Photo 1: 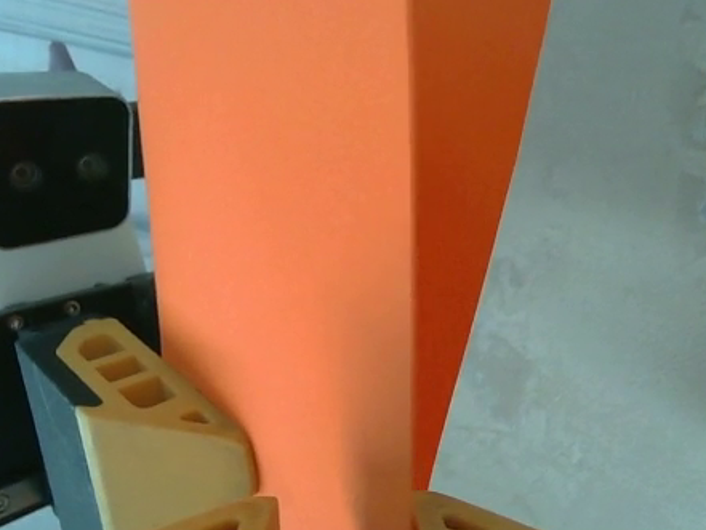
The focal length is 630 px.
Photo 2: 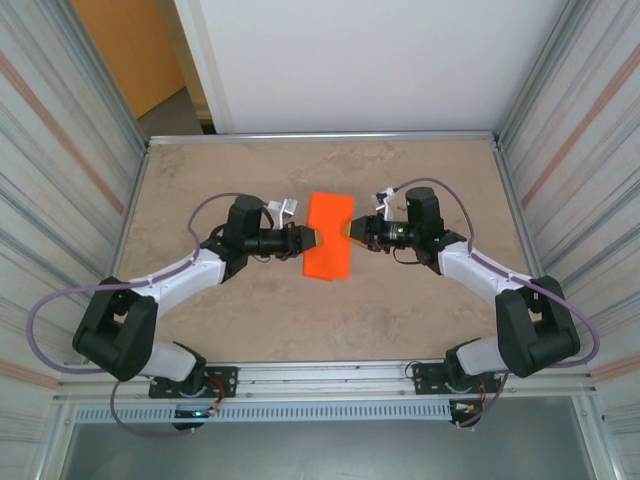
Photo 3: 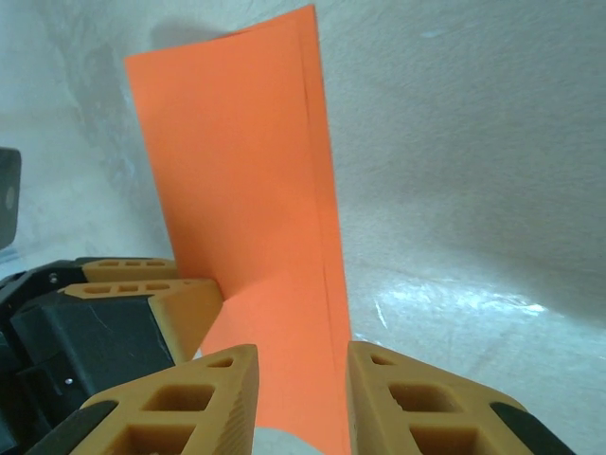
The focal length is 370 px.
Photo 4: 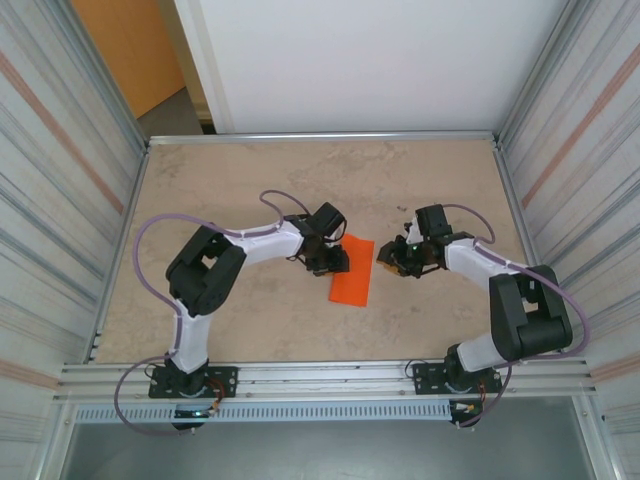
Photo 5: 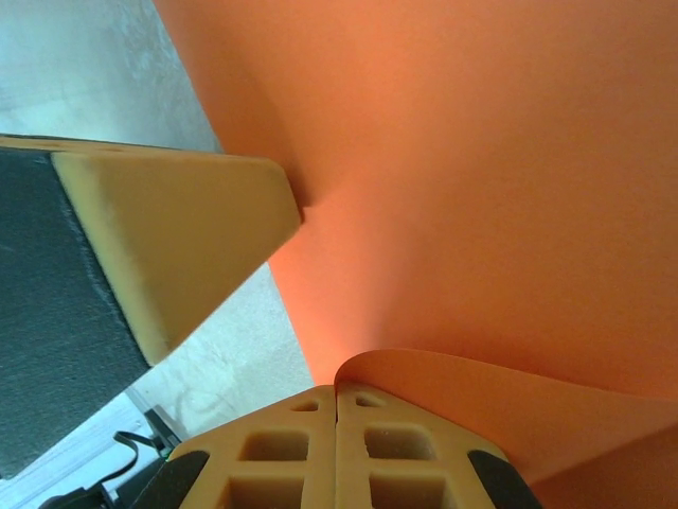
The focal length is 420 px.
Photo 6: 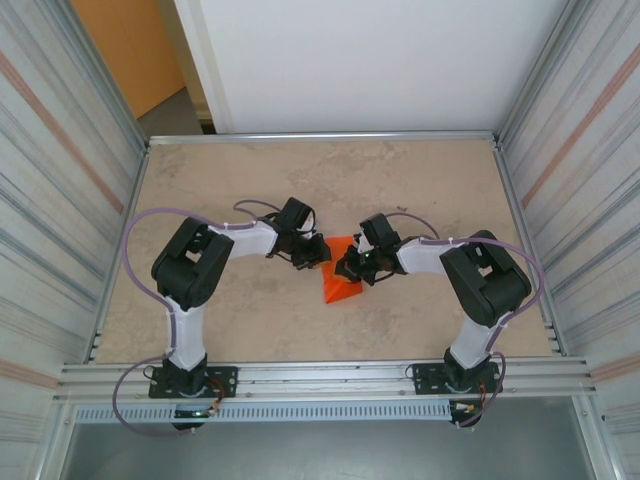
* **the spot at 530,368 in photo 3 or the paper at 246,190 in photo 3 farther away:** the paper at 246,190 in photo 3
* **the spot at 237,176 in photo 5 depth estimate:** 76 mm
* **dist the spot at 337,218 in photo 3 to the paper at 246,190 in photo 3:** 44 mm
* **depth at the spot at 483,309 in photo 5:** 67 mm
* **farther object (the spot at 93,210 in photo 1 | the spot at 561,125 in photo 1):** the spot at 561,125 in photo 1
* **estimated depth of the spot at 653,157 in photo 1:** 264 mm
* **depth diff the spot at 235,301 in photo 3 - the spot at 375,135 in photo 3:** 73 mm
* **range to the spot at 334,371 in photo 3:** 160 mm
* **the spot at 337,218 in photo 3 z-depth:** 131 mm
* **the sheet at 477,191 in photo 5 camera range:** 60 mm
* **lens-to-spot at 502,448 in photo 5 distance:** 68 mm
